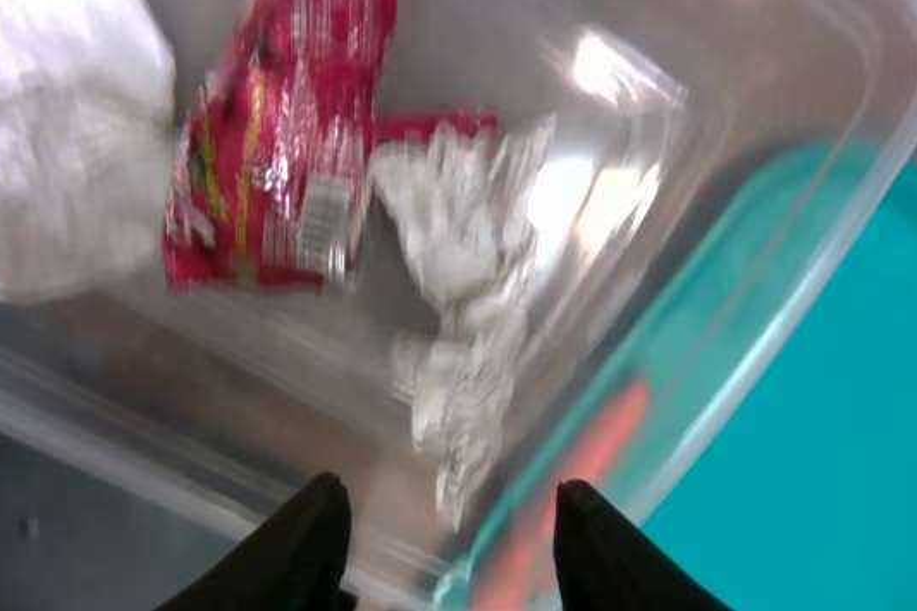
From the fingertips, the distance to the smooth teal tray at [833, 510] comes to 25.1 cm.
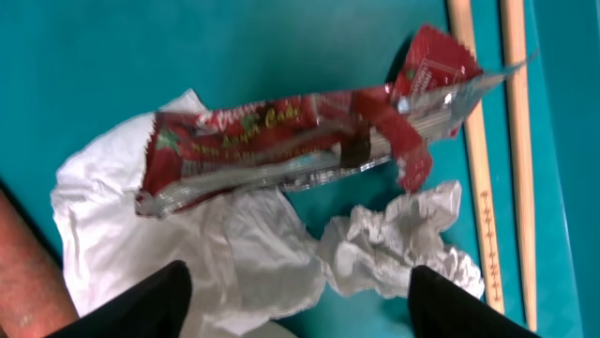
From the fingertips, the distance to the white tissue at [376, 244] comes to 5.3 cm.
